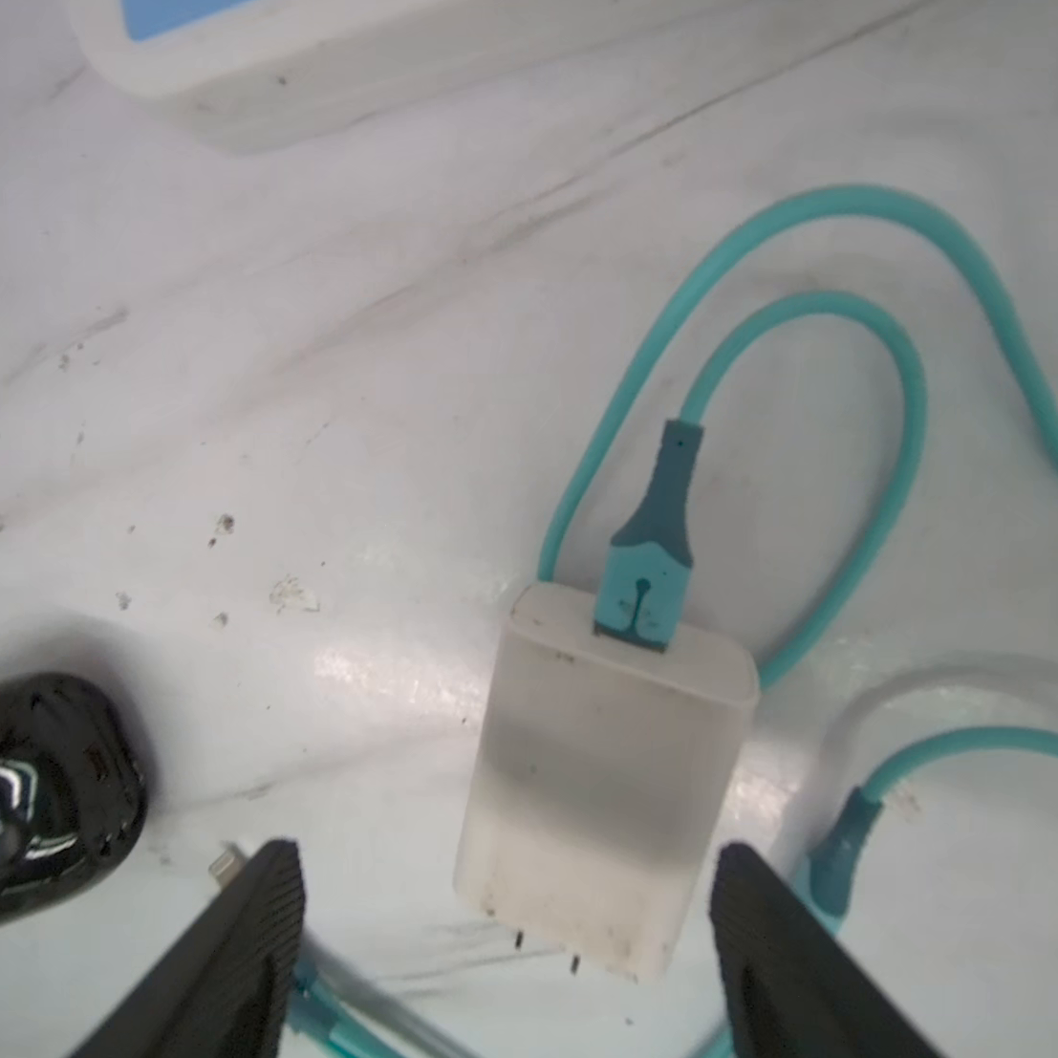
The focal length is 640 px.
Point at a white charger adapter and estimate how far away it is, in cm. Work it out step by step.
Pixel: (615, 723)
Edges: (540, 938), (637, 645)
Span in the image = √((637 - 540)² + (938 - 645)²) = 309 px
Real span ≈ 5.2 cm
Depth = focal length × real span / span in the image = 640 × 5.2 / 309 = 10.8 cm
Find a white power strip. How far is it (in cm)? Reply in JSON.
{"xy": [264, 61], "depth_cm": 11.5}
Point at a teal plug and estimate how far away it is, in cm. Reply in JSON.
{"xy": [653, 559], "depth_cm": 10.7}
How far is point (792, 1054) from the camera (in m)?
0.08
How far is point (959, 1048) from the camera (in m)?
0.13
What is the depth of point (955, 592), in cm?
12.0
